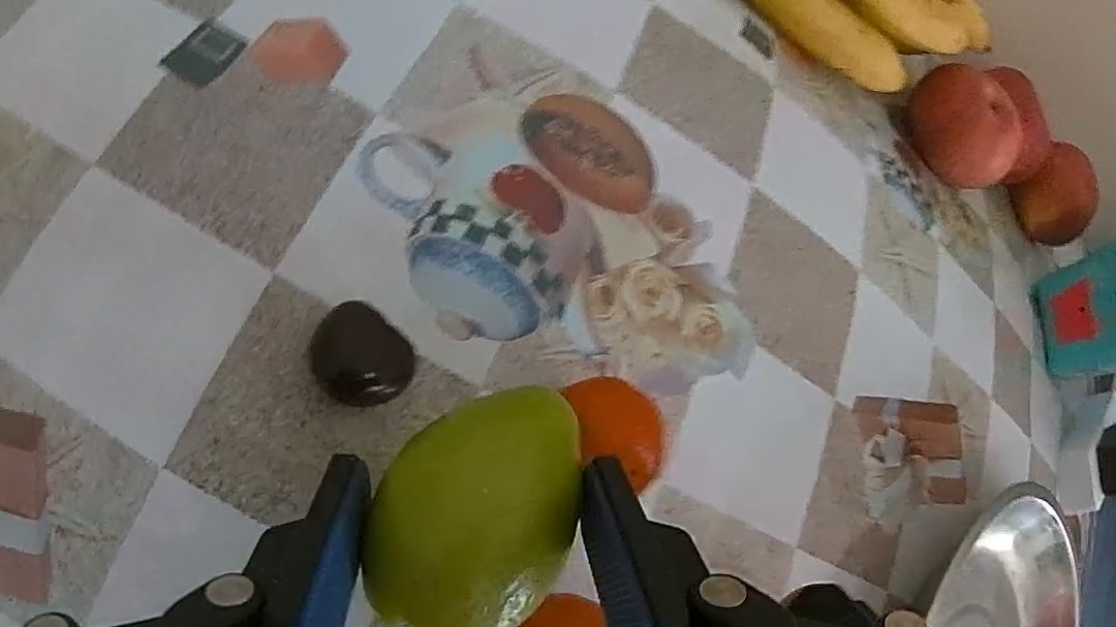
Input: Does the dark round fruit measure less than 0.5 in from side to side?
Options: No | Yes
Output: No
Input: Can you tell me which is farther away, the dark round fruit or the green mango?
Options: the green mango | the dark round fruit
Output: the dark round fruit
